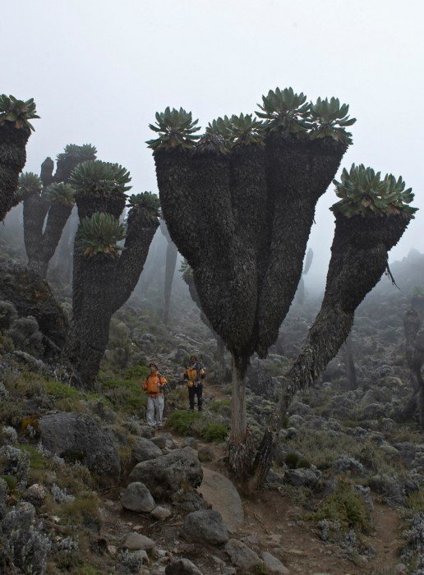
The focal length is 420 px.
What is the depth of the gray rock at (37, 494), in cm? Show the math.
Opposite edges: (36, 483), (36, 505)
True span ≈ 26.3 cm
Span in the image = 505 - 483 = 22 px
Distance from the camera = focal length * true span / span in the image = 420 * 26.3 / 22 = 502.1 cm
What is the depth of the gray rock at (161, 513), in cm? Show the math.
Opposite edges: (150, 513), (171, 513)
True span ≈ 31.3 cm
Span in the image = 171 - 150 = 21 px
Distance from the camera = focal length * true span / span in the image = 420 * 31.3 / 21 = 626.0 cm
